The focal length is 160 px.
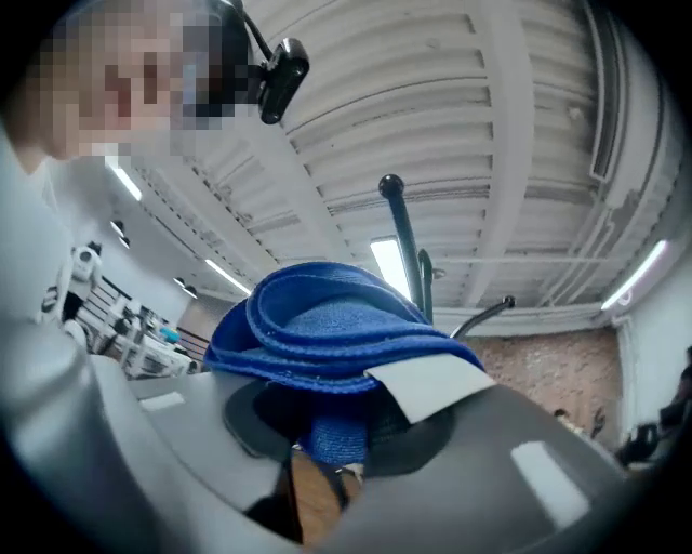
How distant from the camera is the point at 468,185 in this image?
1.00 meters

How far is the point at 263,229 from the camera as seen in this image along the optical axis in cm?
215.1

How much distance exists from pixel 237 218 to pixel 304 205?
139.8 centimetres

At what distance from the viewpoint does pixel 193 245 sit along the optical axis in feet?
9.12

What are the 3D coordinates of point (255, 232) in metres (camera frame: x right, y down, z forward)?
(-1.330, -0.609, 2.227)

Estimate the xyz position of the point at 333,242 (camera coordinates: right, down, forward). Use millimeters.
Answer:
(-126, -333, 1789)

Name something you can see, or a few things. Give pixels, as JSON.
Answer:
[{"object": "cloth", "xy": [323, 324]}, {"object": "pole", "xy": [407, 243]}]

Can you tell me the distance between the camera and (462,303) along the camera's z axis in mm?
1853

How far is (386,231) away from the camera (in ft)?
5.38

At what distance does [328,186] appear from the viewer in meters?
1.36

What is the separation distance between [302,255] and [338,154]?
64.33 inches

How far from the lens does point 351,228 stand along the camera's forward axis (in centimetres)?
174.3

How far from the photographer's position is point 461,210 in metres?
1.19

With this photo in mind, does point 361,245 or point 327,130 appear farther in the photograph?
point 361,245

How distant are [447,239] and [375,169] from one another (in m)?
1.00

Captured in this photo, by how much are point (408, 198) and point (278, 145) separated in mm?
1112

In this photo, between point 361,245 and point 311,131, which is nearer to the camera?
point 311,131

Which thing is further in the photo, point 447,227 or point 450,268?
point 450,268
